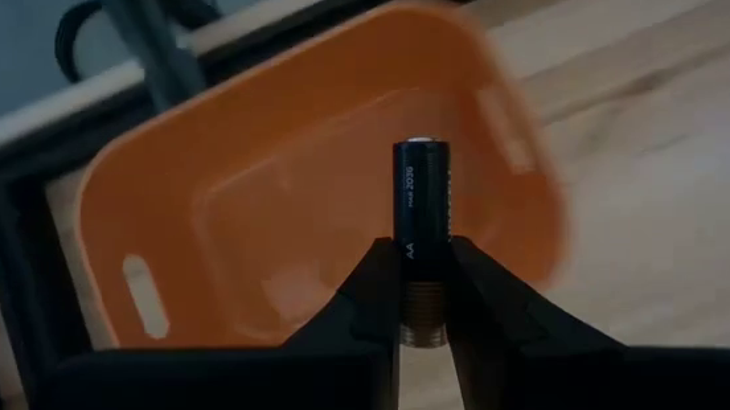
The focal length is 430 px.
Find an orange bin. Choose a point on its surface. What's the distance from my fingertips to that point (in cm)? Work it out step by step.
Where the fingertips would meet: at (419, 258), depth: about 11.0 cm
Orange bin: at (234, 218), depth: about 20.1 cm
Ahead = object depth - fingertip depth = 20.1 - 11.0 = 9.1 cm
Right of the fingertips: about -7.8 cm
Down from the fingertips: about -0.3 cm
Total distance = sqrt(ahead^2 + right^2 + down^2) = sqrt(9.1^2 + (-7.8)^2 + (-0.3)^2) = 12.0 cm
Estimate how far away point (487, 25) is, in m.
0.19
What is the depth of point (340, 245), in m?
0.20
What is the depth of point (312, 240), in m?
0.20
